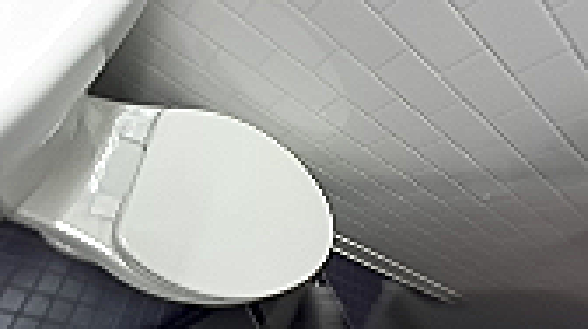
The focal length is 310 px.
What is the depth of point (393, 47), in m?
0.501
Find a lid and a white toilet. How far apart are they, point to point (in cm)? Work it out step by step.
Lid: at (225, 229), depth: about 59.5 cm
White toilet: at (159, 190), depth: about 55.0 cm
Gap in the image plane: about 13.1 cm
Depth gap = 59.5 - 55.0 = 4.5 cm
Distance = sqrt(gap in the image plane^2 + depth gap^2) = sqrt(13.1^2 + 4.5^2) = 13.9 cm
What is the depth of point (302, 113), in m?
0.684
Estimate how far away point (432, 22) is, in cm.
45.7
